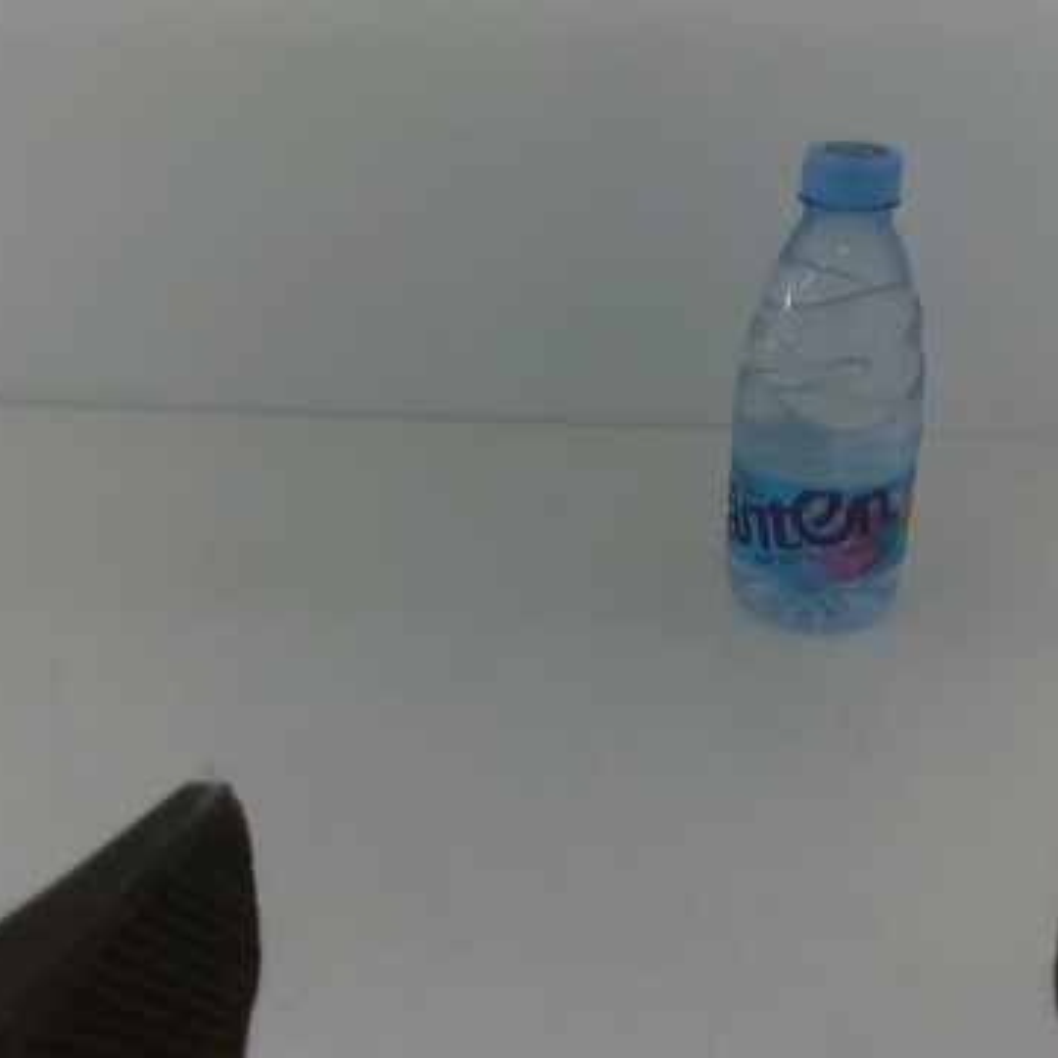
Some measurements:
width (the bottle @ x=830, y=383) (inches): 2.4
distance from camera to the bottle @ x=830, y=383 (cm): 43.3
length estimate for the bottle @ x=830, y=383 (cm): 16.7
